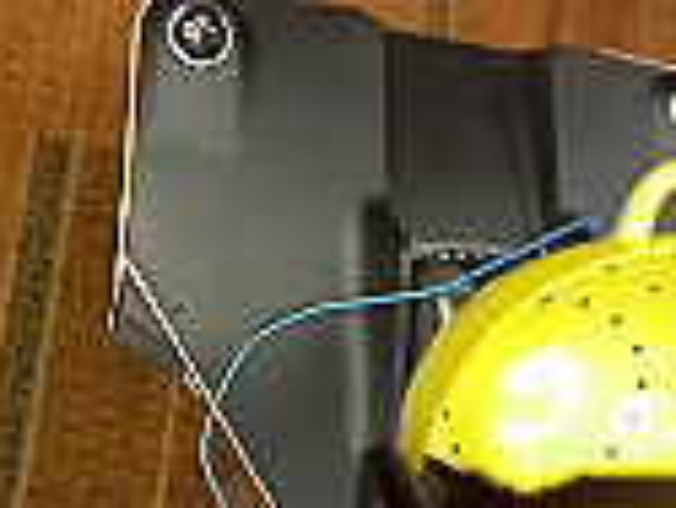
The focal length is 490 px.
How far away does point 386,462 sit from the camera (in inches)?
5.05

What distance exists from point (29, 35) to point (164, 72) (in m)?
0.36

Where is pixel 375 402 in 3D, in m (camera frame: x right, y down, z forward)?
(0.031, 0.125, 0.415)

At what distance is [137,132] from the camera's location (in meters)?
0.40

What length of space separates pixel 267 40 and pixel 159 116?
0.12 meters

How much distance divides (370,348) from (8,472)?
0.55 metres

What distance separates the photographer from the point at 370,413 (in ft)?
1.36

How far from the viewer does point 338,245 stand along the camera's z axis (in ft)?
1.43

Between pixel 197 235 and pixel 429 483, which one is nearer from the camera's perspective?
pixel 429 483

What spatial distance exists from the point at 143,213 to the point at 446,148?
0.30 metres

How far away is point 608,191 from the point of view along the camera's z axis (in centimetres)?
55.2

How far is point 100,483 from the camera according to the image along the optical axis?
2.146ft

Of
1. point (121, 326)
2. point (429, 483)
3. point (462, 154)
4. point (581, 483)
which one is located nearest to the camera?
point (581, 483)

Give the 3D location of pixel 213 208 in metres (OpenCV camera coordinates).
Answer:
(-0.107, -0.039, 0.413)

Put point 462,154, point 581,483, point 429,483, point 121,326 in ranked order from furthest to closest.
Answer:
point 462,154
point 121,326
point 429,483
point 581,483

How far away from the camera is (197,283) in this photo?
39.7 cm

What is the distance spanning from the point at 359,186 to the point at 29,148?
466 millimetres

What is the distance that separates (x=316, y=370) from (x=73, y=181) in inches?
17.83

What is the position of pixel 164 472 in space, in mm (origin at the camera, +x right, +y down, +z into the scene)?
(-245, 310, 679)

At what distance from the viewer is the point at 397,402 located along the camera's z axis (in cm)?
41.0

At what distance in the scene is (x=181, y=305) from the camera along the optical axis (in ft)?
1.28

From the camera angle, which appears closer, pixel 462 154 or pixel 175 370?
pixel 175 370
